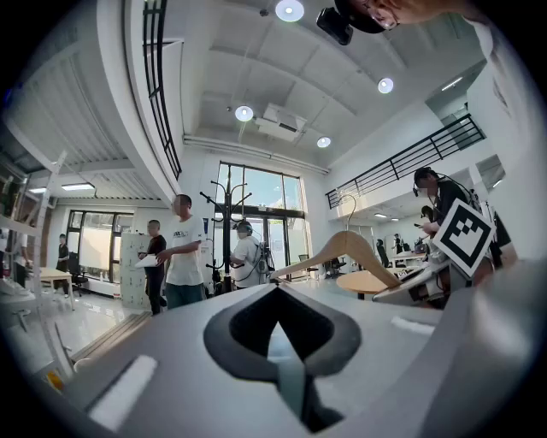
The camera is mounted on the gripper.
Along the camera's viewing axis, the surface at 273,170 is 5.03m out.
Seen from the camera, the surface at 219,225 lies at a depth of 3.66m.
The distance between the lens and the surface at 280,133 is 3.85m.
The camera sees the surface at 376,216 at a depth of 4.79m.
The z-distance from the camera to the surface at 205,120 is 3.49m.
The surface at 306,109 lies at roughly 3.55m from the camera.
By my estimate, the surface at 286,249 is 4.50m from the camera.
